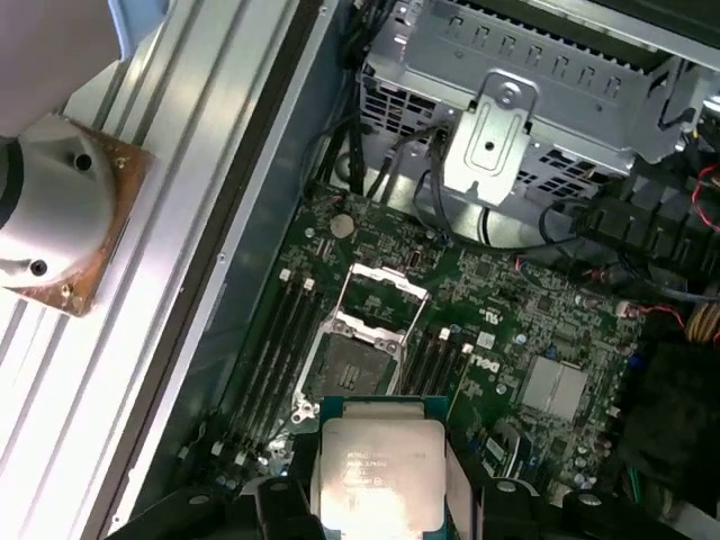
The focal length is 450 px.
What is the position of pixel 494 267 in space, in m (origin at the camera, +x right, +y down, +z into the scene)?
(0.114, -0.006, 0.373)

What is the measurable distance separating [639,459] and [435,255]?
21.2 cm

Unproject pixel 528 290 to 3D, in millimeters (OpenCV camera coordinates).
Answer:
(142, 14, 372)

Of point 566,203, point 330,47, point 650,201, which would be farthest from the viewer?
point 566,203

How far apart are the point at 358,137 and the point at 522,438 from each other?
10.53 inches

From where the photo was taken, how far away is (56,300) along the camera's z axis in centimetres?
38.2

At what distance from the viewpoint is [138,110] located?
40.1 centimetres

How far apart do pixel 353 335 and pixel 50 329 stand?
27.1 cm

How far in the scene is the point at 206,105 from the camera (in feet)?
1.32

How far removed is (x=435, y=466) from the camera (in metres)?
0.15

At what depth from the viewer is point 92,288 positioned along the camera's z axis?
0.38 meters

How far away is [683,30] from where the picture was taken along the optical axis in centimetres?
22.4

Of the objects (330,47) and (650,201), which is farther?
(650,201)

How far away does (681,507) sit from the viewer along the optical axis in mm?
298

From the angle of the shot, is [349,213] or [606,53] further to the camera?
[349,213]

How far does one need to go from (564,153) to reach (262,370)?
0.912ft

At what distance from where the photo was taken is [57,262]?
35.8cm

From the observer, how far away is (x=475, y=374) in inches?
14.49

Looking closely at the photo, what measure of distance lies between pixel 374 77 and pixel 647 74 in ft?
0.59

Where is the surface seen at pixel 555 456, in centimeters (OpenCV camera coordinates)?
(16.3, 15.0, 36.4)

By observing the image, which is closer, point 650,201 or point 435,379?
point 650,201

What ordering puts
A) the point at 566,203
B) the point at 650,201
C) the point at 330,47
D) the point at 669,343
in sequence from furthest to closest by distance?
1. the point at 566,203
2. the point at 669,343
3. the point at 650,201
4. the point at 330,47

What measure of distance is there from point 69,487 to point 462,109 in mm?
446
